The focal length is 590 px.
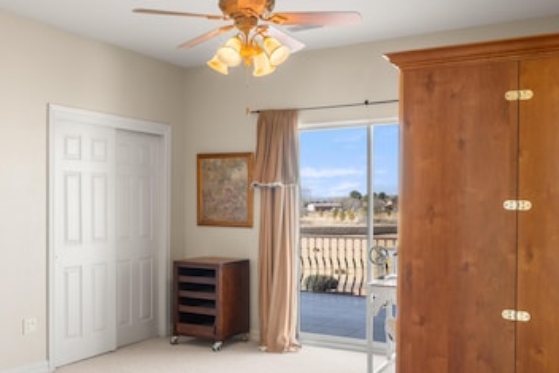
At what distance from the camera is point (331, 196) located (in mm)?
5518

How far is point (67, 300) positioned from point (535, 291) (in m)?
3.77

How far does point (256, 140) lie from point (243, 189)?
50 centimetres

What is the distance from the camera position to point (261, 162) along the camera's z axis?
5.47m

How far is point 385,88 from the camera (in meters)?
5.14

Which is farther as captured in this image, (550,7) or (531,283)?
(550,7)

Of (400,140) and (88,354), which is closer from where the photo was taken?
(400,140)

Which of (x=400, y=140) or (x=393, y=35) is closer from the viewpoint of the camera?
(x=400, y=140)

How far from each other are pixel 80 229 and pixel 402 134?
11.1 ft

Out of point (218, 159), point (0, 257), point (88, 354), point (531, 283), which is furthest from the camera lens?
point (218, 159)

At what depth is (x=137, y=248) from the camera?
18.0 feet

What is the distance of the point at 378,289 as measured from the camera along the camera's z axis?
13.7ft

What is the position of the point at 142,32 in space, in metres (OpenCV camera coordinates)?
(-1.12, -1.25, 4.76)

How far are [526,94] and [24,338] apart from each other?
3.81 metres

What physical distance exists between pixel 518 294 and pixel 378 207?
3.27 meters

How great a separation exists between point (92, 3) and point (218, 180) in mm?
2216

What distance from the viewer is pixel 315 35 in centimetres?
493

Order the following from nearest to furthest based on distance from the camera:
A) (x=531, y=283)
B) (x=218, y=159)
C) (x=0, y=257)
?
1. (x=531, y=283)
2. (x=0, y=257)
3. (x=218, y=159)

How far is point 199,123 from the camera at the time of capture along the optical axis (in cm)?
594

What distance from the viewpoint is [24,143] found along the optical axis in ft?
14.2

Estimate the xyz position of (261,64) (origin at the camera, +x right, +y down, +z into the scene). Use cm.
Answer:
(-11, -70, 341)

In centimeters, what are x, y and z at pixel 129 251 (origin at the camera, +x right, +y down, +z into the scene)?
(-141, 61, 540)

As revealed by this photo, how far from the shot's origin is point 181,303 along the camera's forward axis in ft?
17.9
